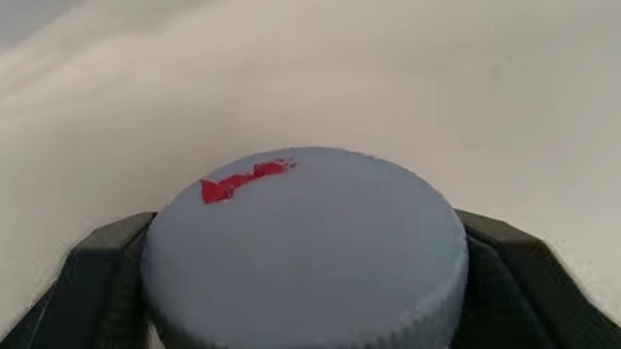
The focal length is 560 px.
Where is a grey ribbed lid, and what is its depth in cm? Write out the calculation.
Location: (306, 270)
Opposite edges: (144, 275), (465, 275)
Span in pixels = 465 - 144 = 321 px
True span ≈ 4.5 cm
Distance = focal length × true span / span in pixels = 560 × 4.5 / 321 = 7.9 cm
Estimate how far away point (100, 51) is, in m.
0.21
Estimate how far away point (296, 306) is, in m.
0.07
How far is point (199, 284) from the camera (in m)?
0.08
